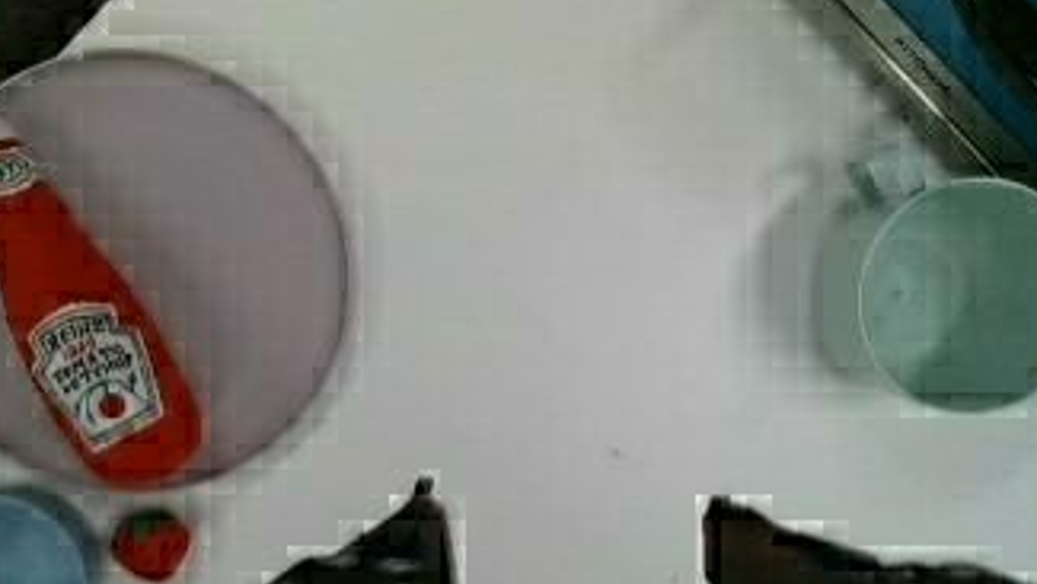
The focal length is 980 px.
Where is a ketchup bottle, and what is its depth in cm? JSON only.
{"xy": [116, 419], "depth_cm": 51.2}
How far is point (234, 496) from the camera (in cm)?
58.5
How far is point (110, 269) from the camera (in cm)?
53.5
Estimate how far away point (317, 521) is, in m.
0.586
